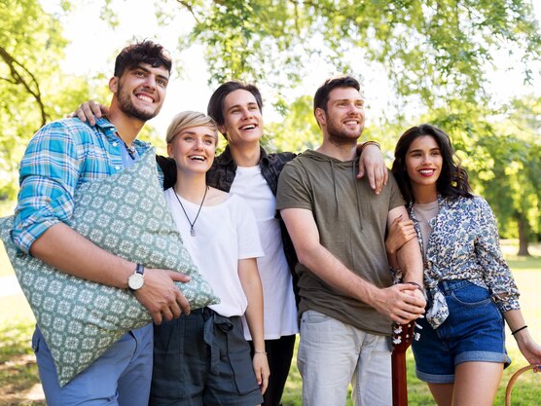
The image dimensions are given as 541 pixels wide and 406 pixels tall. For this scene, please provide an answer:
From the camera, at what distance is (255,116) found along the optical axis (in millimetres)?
3447

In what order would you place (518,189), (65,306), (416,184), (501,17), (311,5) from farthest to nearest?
(518,189) → (311,5) → (501,17) → (416,184) → (65,306)

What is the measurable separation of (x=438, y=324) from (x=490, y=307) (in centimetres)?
30

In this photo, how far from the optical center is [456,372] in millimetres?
3123

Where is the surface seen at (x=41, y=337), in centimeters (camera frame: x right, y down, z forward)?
(-93, 55, 245)

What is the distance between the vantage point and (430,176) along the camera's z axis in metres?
3.29

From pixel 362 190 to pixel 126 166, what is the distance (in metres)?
1.29

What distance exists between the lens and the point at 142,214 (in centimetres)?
238

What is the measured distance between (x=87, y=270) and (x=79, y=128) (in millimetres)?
665

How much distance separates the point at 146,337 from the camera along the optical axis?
2.62 meters

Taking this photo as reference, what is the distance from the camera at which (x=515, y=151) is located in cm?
626

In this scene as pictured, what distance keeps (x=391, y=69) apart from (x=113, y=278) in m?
5.41

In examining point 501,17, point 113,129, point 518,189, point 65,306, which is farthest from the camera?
point 518,189

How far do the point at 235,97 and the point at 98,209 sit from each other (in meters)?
1.37

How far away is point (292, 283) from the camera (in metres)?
3.41

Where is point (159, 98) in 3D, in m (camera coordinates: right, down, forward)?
(-0.54, -0.50, 2.91)

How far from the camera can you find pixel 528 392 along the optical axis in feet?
20.5

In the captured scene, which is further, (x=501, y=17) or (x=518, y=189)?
(x=518, y=189)

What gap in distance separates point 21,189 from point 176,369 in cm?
103

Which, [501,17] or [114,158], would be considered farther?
[501,17]

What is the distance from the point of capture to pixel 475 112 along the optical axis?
642cm

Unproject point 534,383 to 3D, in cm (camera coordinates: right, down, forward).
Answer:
(291, 198, 662)
